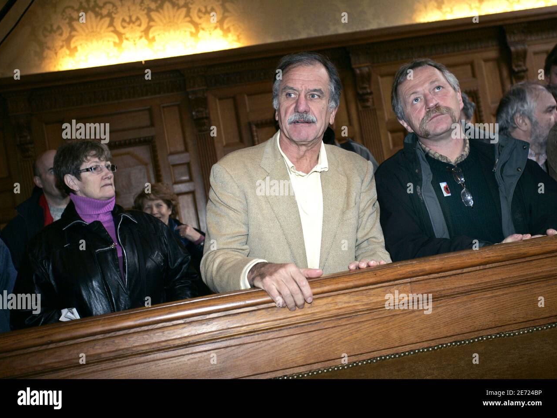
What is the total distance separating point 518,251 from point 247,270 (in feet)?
2.66

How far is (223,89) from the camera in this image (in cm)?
547

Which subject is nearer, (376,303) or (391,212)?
(376,303)

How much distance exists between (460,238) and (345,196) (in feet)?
1.55

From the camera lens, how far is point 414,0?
5696mm

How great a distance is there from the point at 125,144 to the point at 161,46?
107 centimetres

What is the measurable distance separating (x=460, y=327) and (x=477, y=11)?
5.17 m

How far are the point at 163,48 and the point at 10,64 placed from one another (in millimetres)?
1525

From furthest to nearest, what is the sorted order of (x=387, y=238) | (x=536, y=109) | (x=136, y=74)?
1. (x=136, y=74)
2. (x=536, y=109)
3. (x=387, y=238)

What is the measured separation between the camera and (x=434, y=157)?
241 cm

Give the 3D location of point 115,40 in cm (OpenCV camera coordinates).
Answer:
(-166, -172, 542)

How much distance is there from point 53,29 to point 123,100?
1.03 metres

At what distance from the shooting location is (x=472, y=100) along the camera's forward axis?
5.74 meters

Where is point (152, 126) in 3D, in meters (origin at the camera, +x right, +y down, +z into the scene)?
(-1.28, -0.84, 5.42)

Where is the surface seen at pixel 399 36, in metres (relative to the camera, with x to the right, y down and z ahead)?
(1.24, -1.77, 5.47)

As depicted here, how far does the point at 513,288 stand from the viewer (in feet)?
5.06

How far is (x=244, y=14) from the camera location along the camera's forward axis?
5.53 metres

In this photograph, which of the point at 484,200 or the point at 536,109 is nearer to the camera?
the point at 484,200

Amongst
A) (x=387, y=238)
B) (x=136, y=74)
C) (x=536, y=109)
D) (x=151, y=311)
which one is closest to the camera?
(x=151, y=311)

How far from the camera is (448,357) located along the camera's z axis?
1457 mm

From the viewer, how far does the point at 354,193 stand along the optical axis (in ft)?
7.27

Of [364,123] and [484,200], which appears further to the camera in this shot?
[364,123]

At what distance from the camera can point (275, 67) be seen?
5512 mm
